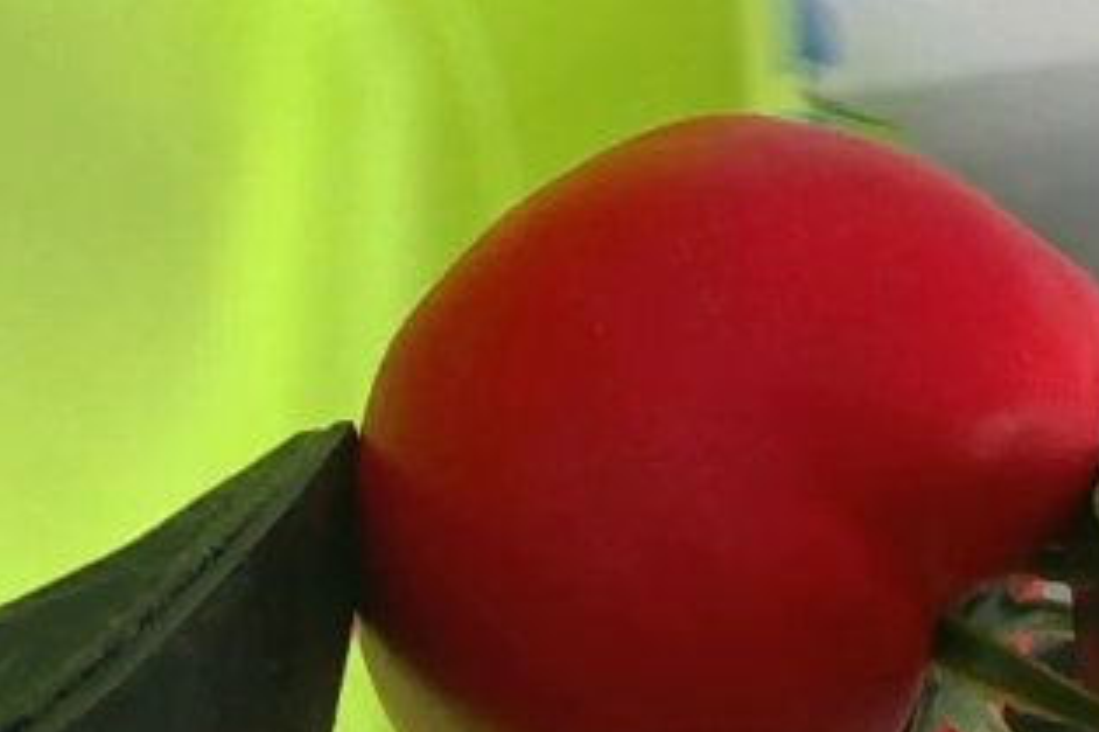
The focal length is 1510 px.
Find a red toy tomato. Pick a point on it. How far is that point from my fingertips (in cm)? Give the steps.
Where the fingertips would meet: at (709, 472), depth: about 14.9 cm
Red toy tomato: at (729, 495), depth: about 11.9 cm
Forward = object depth - fingertip depth = 11.9 - 14.9 = -3.0 cm
Right of the fingertips: about 0.2 cm
Down from the fingertips: about -0.2 cm
Total distance = sqrt(forward^2 + right^2 + down^2) = sqrt((-3.0)^2 + 0.2^2 + (-0.2)^2) = 3.0 cm
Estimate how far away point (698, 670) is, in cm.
11.8
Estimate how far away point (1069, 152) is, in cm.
48.5
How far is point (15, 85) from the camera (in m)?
0.24
